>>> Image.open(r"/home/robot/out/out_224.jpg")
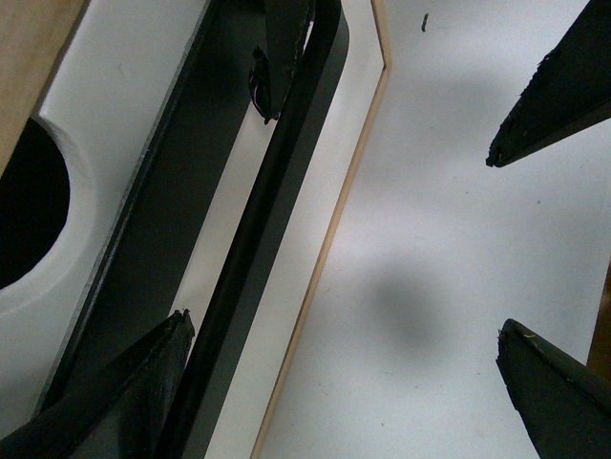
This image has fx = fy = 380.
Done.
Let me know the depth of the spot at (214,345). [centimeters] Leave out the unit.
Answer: 8.5
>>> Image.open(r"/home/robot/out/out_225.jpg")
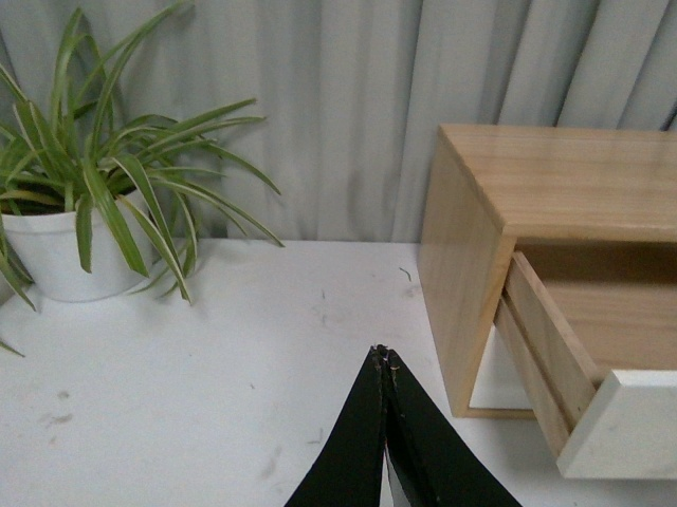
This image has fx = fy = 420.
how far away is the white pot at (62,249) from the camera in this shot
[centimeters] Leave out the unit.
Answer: 47.0
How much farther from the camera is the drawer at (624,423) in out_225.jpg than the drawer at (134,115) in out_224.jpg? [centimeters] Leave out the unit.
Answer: 11.3
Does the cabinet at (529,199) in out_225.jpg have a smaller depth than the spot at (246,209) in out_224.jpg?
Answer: no
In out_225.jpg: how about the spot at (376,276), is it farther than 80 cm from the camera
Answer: no
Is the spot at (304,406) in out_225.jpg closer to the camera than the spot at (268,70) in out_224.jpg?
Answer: no
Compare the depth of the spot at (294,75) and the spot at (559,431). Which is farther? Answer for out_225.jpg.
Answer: spot at (294,75)
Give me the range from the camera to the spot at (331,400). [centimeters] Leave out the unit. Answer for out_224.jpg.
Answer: 24.0
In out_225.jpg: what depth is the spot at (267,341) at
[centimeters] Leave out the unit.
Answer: 48.8
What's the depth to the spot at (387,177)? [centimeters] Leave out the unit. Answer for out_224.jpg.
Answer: 26.2
